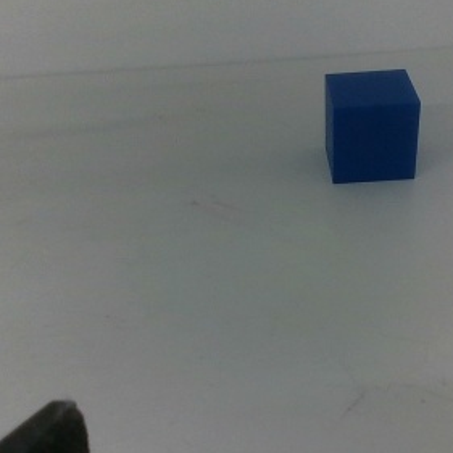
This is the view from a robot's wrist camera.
Test: the blue cube width greater than 30 millimeters? (Y/N) Y
Could you work out the distance between the blue cube at (373, 124) and the table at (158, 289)? [millimetres] 160
Distance of the table from the lens? [millimetres] 374
